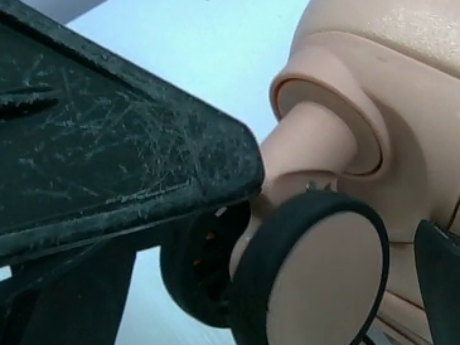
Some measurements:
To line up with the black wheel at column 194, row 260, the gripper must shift left.
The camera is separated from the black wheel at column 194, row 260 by 0.165 metres.
